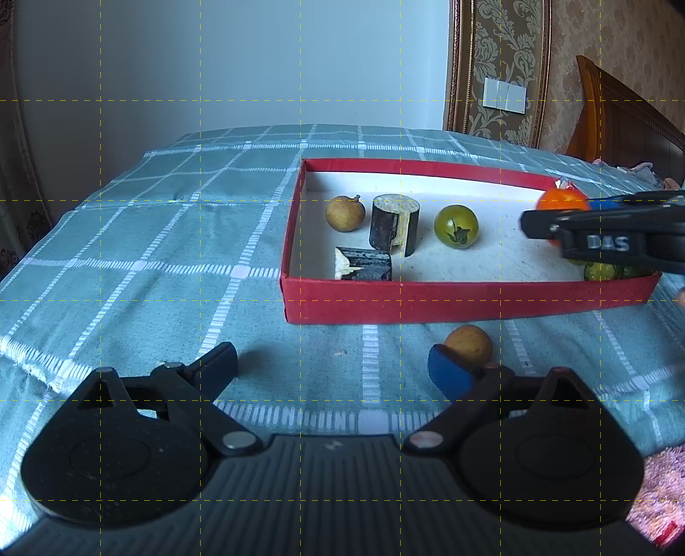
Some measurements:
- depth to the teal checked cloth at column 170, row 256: 23.3 cm
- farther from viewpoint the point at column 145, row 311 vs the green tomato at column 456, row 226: The green tomato at column 456, row 226
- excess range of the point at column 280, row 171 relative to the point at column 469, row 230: 15.9 cm
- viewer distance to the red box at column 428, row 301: 16.3 cm
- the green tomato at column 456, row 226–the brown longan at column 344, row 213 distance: 8.4 cm
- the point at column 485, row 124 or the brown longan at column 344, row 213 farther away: The point at column 485, row 124
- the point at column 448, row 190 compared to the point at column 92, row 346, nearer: The point at column 92, row 346
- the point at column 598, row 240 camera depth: 11.7 cm
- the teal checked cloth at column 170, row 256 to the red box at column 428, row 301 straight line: 19.5 cm
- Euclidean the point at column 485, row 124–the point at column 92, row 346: 100.4 cm
